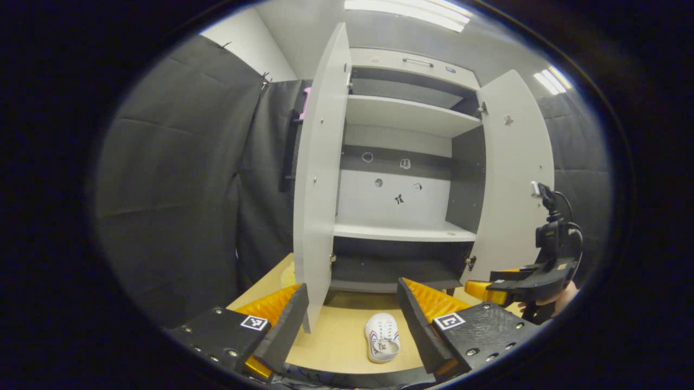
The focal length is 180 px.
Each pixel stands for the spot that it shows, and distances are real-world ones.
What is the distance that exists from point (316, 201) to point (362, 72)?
1.974 ft

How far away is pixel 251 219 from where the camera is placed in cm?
81.7

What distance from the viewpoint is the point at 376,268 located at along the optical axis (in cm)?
60.4

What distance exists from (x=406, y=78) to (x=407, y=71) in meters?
0.046

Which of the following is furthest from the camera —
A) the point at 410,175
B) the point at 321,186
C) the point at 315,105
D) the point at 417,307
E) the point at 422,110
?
the point at 410,175

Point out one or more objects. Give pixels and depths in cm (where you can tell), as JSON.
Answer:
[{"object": "wooden floor", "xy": [336, 336]}, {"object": "cabinet", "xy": [399, 162], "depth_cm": 67.8}]

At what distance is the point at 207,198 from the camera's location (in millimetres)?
749

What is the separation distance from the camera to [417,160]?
26.37 inches

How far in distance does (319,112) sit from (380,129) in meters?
0.520

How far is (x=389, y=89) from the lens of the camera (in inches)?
23.25

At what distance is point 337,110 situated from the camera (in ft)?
1.079

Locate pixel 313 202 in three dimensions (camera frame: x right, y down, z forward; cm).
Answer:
(-4.9, 1.0, 24.5)

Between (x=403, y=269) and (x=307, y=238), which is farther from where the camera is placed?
(x=403, y=269)

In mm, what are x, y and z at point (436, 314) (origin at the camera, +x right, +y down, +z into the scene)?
(58, 87, 76)

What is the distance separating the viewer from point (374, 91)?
633 millimetres

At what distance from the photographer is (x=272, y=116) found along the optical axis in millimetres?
774

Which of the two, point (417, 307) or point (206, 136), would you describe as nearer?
point (417, 307)

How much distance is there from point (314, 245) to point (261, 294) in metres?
0.494
